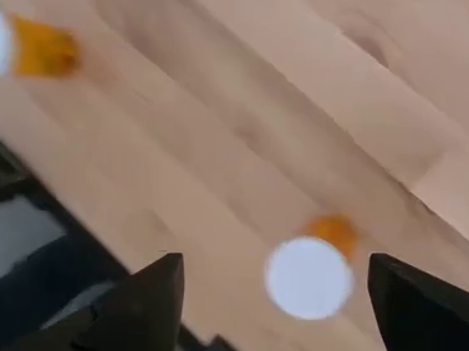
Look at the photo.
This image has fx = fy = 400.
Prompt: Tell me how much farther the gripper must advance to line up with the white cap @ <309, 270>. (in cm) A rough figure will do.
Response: 9 centimeters.

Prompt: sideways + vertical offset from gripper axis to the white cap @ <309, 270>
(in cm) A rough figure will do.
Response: Shift 2 centimeters to the right and 5 centimeters down.

